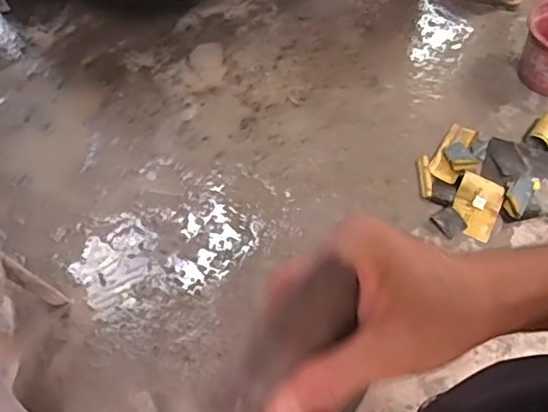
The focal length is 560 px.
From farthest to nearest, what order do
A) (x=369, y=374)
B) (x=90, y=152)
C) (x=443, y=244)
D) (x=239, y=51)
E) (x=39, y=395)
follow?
1. (x=239, y=51)
2. (x=90, y=152)
3. (x=443, y=244)
4. (x=39, y=395)
5. (x=369, y=374)

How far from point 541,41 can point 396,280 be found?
1.628 metres

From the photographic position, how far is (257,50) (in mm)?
1913

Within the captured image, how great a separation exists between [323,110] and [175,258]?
0.663m

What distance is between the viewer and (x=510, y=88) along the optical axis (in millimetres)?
1790

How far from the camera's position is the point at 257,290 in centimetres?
150.6

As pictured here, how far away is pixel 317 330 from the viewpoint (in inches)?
11.01

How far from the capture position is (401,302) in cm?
27.4

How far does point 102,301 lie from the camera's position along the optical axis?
1503 mm

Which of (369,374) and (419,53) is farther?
(419,53)

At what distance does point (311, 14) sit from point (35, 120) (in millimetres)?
964

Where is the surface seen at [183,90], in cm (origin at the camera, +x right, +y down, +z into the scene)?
(-28.1, -36.7, 185.4)

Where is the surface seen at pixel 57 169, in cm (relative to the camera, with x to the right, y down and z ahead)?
(-60.9, -10.2, 169.1)

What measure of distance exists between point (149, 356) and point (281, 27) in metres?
1.167

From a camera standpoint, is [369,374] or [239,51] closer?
[369,374]

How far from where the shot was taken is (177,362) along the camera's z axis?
1.425m

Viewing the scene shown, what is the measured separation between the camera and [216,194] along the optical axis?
164.0cm

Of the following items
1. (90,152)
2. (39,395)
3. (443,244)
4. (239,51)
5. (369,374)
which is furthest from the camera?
(239,51)

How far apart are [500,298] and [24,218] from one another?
1.561 metres

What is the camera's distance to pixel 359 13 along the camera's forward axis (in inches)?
78.79

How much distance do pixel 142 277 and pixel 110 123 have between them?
48.1 centimetres

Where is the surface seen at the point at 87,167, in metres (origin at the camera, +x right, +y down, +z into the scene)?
(-0.532, -0.111, 1.712)

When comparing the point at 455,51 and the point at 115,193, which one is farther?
the point at 455,51
